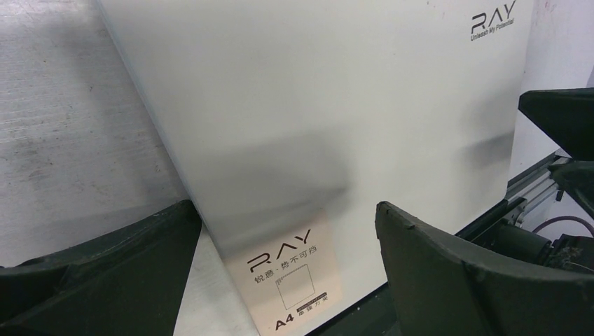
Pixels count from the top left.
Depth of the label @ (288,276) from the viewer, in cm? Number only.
17.9
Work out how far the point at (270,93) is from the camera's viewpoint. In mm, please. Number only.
132
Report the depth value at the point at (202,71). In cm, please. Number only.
11.6
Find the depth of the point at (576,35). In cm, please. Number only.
38.6
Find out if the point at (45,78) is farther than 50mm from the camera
yes
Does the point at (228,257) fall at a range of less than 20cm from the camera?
yes
